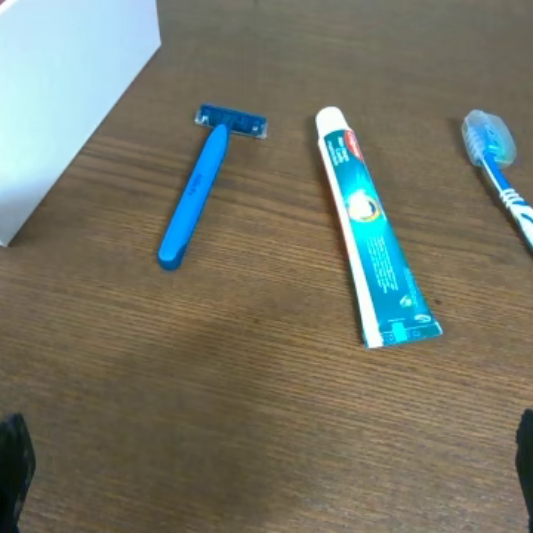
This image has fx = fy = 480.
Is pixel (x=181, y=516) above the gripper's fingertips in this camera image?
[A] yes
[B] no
[B] no
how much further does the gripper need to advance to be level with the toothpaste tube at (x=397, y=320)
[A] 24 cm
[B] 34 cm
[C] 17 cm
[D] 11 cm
[D] 11 cm
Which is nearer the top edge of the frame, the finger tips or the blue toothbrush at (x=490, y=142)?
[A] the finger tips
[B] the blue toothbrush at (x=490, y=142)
[B] the blue toothbrush at (x=490, y=142)
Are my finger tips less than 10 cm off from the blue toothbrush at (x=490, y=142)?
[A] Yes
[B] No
[B] No
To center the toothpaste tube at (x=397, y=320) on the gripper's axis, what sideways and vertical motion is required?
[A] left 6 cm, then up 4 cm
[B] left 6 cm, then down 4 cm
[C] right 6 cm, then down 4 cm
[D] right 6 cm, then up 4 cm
[C] right 6 cm, then down 4 cm
